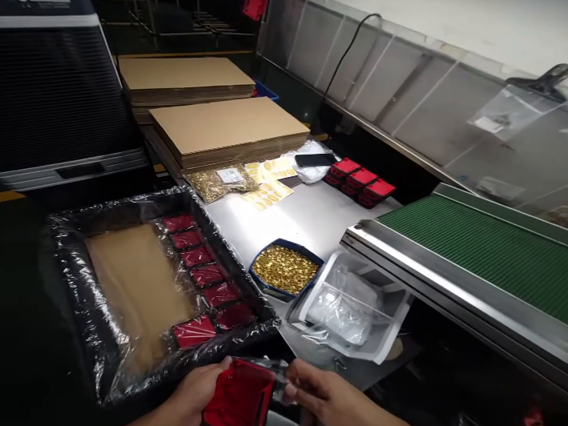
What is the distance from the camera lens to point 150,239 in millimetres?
714

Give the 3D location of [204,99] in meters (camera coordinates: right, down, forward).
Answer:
(-0.338, -0.633, 1.033)

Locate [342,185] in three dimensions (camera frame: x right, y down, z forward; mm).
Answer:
(203, -131, 949)

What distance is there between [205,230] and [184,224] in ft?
0.368

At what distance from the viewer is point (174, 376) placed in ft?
1.334

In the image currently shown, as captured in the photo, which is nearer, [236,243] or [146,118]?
[236,243]

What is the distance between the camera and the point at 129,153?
1040 mm

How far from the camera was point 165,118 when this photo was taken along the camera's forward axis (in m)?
5.009

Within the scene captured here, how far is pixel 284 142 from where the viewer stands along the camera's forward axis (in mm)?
937

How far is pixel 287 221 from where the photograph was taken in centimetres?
86.9

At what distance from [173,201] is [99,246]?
11.26 inches

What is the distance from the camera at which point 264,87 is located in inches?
47.68

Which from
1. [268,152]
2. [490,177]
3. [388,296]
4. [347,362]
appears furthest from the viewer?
[268,152]

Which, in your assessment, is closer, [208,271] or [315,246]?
[208,271]

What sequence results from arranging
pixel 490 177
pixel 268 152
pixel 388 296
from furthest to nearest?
pixel 268 152 > pixel 490 177 > pixel 388 296

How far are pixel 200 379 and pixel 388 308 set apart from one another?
504mm

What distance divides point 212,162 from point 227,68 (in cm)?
63.9

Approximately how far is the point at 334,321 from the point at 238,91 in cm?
115.4

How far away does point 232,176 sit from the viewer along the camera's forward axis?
83.0 centimetres

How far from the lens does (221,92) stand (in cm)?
103.0

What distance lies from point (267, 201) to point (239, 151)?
9.89 inches

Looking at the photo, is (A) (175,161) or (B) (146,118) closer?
(A) (175,161)

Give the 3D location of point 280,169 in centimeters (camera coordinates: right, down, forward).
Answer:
(-1.7, -21.0, 93.6)
